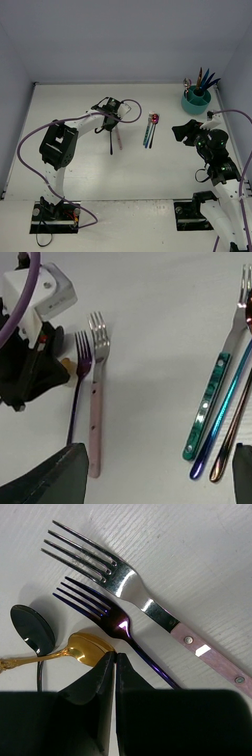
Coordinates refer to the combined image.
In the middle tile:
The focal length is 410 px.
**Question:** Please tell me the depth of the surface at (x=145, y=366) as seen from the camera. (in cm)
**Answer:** 47.8 cm

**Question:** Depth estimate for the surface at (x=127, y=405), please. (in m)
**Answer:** 0.470 m

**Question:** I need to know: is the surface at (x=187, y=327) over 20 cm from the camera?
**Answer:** Yep

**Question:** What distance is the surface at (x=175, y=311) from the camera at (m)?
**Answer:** 0.484 m

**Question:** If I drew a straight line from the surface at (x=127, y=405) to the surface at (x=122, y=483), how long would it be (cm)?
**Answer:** 8.9 cm

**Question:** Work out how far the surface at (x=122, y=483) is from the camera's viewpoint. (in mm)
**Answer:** 433 mm

